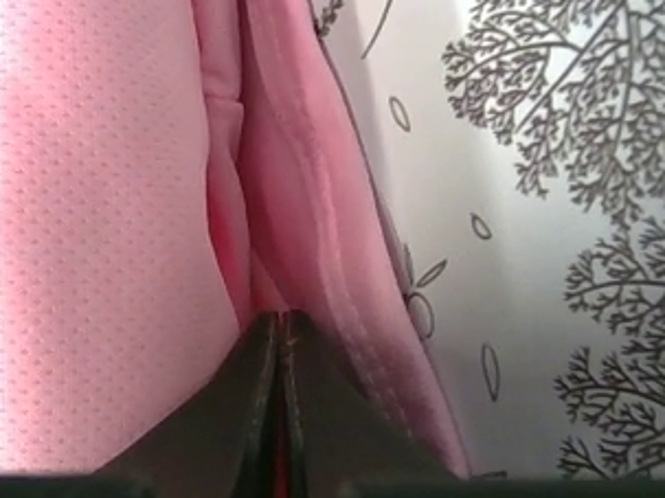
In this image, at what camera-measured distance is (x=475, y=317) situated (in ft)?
0.387

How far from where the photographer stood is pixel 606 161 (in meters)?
0.097

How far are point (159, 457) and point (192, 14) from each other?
8.0 cm

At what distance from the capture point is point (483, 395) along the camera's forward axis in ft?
0.390

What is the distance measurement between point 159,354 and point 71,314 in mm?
14

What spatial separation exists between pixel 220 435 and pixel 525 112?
52 millimetres

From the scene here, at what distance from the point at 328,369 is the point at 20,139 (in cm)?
5.1

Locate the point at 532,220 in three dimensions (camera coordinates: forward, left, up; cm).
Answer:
(10.7, -2.4, 0.4)

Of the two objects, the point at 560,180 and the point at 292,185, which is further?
the point at 292,185

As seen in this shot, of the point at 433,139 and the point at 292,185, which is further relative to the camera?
the point at 292,185

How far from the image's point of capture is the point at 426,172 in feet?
0.397

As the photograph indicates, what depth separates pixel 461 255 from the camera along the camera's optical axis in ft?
0.387

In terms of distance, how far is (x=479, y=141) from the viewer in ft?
0.367

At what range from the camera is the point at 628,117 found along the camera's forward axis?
9.4 centimetres

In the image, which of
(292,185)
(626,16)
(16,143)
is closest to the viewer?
(626,16)

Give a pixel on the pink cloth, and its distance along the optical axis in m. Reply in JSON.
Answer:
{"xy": [93, 77], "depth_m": 0.116}

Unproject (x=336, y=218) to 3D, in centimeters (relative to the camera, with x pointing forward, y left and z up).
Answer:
(13.2, -0.1, 0.5)

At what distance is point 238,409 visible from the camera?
0.099 meters
